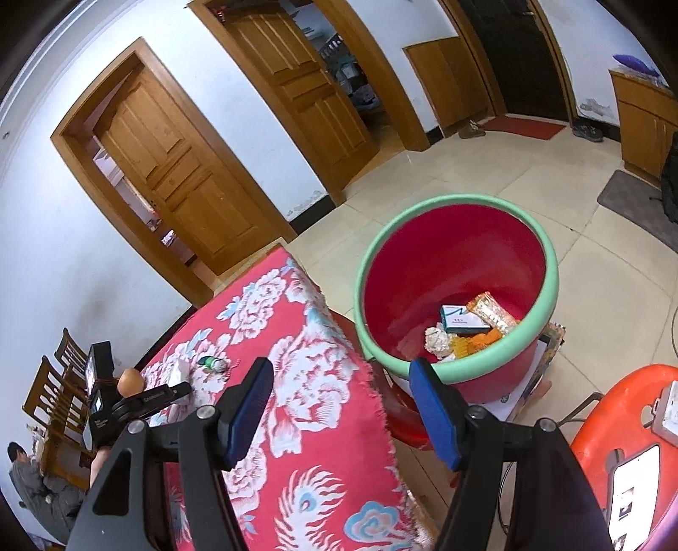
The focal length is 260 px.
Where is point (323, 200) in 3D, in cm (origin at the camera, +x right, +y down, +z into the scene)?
(-12.0, -68.2, 179.2)

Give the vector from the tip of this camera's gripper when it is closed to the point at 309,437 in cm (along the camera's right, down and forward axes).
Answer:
(-2.6, 8.1, 6.1)

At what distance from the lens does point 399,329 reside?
1.347 feet

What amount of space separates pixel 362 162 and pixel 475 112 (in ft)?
4.072

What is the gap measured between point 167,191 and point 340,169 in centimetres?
146.1

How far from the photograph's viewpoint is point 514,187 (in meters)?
1.037

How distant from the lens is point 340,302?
1165mm

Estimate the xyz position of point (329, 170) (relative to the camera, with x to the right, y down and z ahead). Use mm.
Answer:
(-74, -897, 1723)

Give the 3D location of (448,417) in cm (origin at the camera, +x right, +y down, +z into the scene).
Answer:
(3.5, 4.0, 7.3)

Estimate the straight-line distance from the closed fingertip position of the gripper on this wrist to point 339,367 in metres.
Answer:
0.100

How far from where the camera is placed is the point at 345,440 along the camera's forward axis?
17.4 centimetres

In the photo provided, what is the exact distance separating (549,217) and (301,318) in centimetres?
113.2

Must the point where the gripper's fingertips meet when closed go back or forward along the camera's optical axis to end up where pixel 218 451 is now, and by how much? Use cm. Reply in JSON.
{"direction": "back", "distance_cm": 6.7}

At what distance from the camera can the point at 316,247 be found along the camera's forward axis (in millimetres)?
1613

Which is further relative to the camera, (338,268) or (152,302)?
(152,302)

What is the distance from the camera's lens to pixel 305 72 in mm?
1561

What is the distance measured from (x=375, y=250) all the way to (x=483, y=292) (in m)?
0.234

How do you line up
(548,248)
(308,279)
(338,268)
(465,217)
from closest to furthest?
1. (548,248)
2. (465,217)
3. (308,279)
4. (338,268)

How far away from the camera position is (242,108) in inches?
49.43

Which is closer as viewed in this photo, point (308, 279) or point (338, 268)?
point (308, 279)

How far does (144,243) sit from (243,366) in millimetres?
1773

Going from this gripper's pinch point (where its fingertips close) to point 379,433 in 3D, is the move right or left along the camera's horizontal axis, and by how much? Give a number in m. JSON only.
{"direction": "right", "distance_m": 0.027}

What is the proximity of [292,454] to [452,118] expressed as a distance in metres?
2.496

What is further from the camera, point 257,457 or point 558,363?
point 558,363

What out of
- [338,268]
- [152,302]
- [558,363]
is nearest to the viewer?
[558,363]

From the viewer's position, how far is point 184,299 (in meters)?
1.772

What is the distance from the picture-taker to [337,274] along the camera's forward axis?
1.315 m
